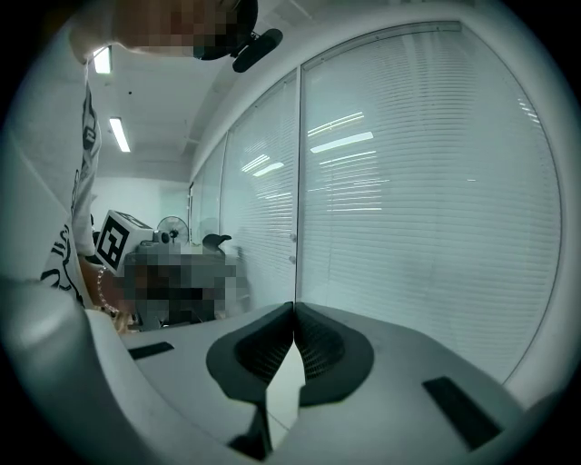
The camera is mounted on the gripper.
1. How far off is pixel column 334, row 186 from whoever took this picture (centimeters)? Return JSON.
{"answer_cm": 54.8}
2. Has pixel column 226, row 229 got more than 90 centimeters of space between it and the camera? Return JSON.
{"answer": true}
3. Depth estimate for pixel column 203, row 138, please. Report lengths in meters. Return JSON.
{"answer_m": 2.373}
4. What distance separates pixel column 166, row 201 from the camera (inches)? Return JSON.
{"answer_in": 117.0}
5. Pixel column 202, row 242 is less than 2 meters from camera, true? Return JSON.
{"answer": true}
